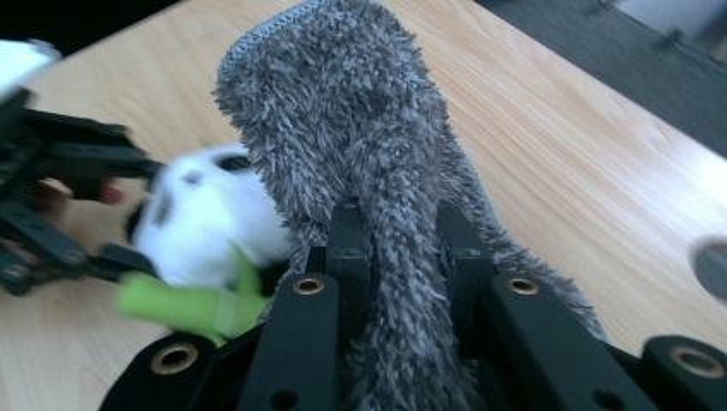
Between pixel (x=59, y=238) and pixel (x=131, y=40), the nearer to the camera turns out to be pixel (x=59, y=238).
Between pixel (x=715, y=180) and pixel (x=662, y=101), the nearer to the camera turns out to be pixel (x=715, y=180).
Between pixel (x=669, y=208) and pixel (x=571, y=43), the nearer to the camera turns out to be pixel (x=669, y=208).
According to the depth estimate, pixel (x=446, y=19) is 39.1 cm from the camera.
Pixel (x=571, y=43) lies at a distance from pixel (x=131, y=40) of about 132.7 cm.
